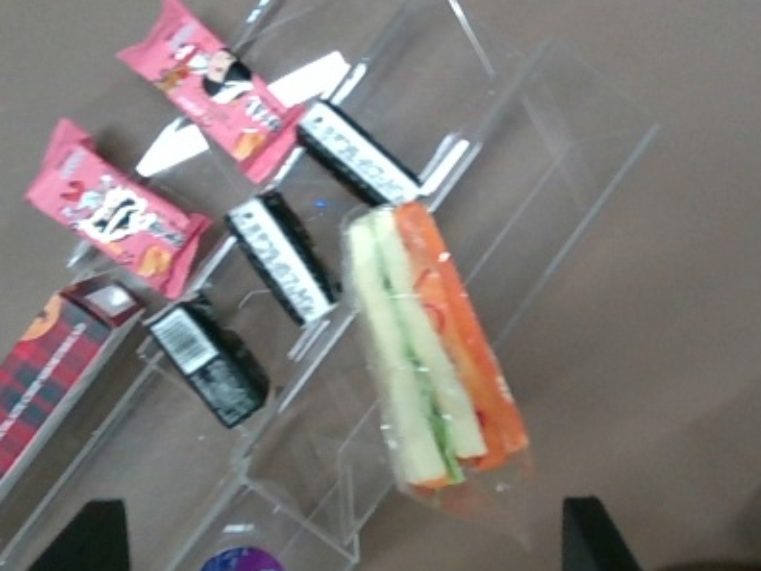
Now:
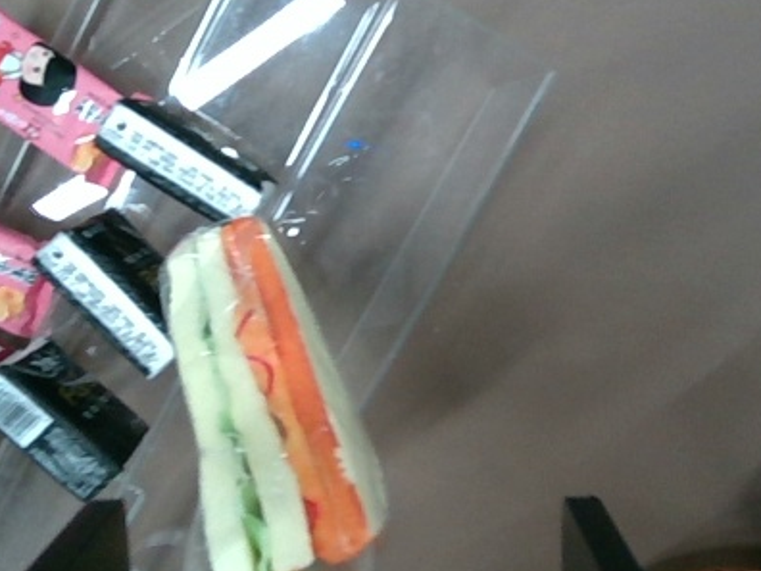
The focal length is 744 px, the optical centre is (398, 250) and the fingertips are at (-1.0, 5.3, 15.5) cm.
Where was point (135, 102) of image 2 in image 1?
[327, 103]
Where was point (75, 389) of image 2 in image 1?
[229, 333]
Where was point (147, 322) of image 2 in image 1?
[310, 280]
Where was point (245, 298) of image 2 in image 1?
[418, 261]
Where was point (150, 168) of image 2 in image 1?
[336, 156]
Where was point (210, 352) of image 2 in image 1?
[391, 298]
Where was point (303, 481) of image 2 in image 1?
[474, 396]
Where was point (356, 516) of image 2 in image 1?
[516, 425]
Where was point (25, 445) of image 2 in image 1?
[189, 371]
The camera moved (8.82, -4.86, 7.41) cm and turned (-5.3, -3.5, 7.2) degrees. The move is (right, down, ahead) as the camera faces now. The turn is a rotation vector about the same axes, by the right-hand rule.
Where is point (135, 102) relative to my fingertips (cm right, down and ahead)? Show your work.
Same point in image 1: (327, 103)
Lens distortion: small
Corrected for the turn = (327, 103) rotated by (5.3, 3.5, -7.2) degrees = (349, 38)
Parallax in x = 349 - 135 = 214 px
Pixels from centre = 349 - 398 = -49 px
Depth = (focal length * move right - pixels from centre * move ahead) / parallax = (744 * 8.82 - (-49) * 7.41) / 214 = (6562.08 - (-363.09)) / 214 = 6925.17 / 214 = 32.4 cm
Right of the camera = (x - centre x) * depth / focal length = (135 - 398) * 32.4 / 744 = -11.5 cm
Down from the camera = (y - centre y) * depth / focal length = (102 - 250) * 32.4 / 744 = -6.4 cm
Offset = (right, down, depth) - fingertips = (-11.5, -6.4, 32.4) - (-1.0, 5.3, 15.5) = (-10.5, -11.7, 16.9) cm
Would the fingertips close on that exact spot? no
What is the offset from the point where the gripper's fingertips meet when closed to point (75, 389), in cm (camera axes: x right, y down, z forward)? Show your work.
Same point in image 1: (229, 333)
Lens distortion: small
Corrected for the turn = (229, 333) rotated by (5.3, 3.5, -7.2) degrees = (284, 281)
Parallax in x = 284 - 75 = 209 px
Pixels from centre = 284 - 398 = -114 px
Depth = (focal length * move right - pixels from centre * move ahead) / parallax = (744 * 8.82 - (-114) * 7.41) / 209 = (6562.08 - (-844.74)) / 209 = 7406.82 / 209 = 35.4 cm
Right of the camera = (x - centre x) * depth / focal length = (75 - 398) * 35.4 / 744 = -15.4 cm
Down from the camera = (y - centre y) * depth / focal length = (389 - 250) * 35.4 / 744 = 6.6 cm
Offset = (right, down, depth) - fingertips = (-15.4, 6.6, 35.4) - (-1.0, 5.3, 15.5) = (-14.4, 1.3, 19.9) cm
Would the fingertips close on that exact spot? no
